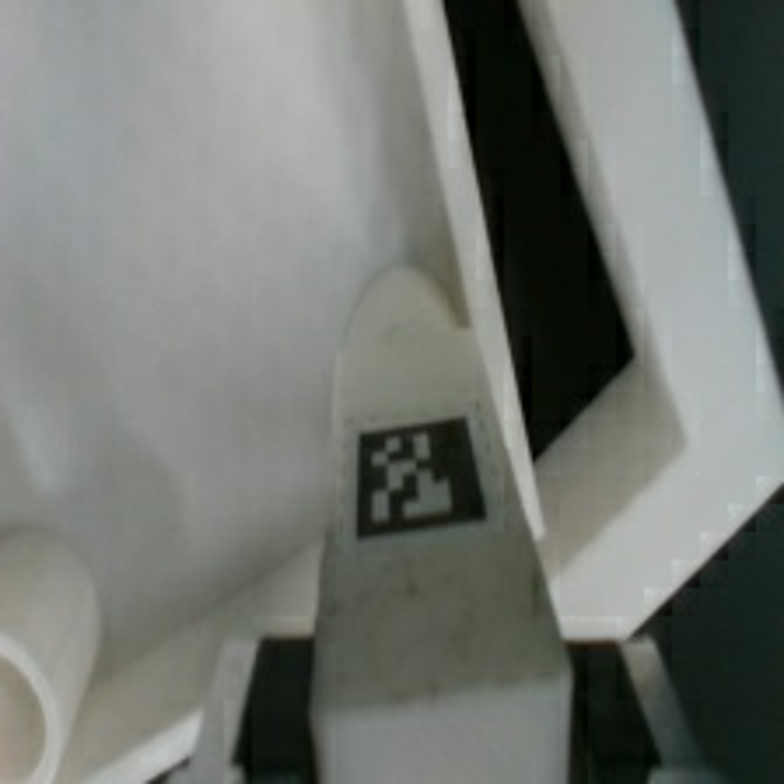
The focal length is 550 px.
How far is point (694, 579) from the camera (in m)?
0.172
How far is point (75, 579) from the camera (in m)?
0.157
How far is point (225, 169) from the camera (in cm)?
13.7
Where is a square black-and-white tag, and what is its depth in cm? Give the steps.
Position in the image: (411, 477)
Edges: (358, 485), (473, 469)
Size in the image = sqrt((473 - 358)^2 + (485 - 469)^2) = 116 px
Actual size: about 1.8 cm
Distance = focal length * actual size / size in the image = 550 * 1.8 / 116 = 8.5 cm
